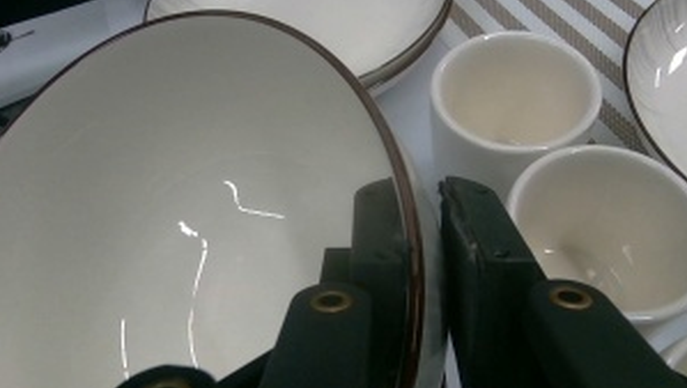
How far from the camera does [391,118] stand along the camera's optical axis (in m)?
0.280

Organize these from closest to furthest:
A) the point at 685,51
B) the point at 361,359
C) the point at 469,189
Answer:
the point at 361,359 → the point at 469,189 → the point at 685,51

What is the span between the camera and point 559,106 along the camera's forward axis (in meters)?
0.201

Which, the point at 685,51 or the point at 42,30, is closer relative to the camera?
the point at 685,51

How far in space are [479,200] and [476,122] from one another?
14.0 centimetres

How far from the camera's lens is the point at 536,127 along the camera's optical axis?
21.7 cm

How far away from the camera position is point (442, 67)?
199mm

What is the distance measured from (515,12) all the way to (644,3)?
7.8cm

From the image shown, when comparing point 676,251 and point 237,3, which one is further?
point 237,3

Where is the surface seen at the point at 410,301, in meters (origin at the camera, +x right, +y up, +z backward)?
(0.010, -0.016, -0.074)

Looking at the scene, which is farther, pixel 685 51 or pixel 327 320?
pixel 685 51

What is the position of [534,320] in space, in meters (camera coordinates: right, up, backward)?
(0.026, -0.017, -0.066)

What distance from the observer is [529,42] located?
0.658ft

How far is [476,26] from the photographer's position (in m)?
0.307

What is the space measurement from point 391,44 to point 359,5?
0.153ft

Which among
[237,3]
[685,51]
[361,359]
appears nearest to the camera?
[361,359]

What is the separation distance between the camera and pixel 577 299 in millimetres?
69

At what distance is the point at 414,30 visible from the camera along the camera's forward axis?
0.951ft

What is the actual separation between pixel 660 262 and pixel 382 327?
135 mm

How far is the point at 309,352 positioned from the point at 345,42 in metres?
0.272

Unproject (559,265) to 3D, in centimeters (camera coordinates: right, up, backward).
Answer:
(9.1, -3.0, -20.5)

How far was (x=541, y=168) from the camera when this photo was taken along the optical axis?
16.7 cm
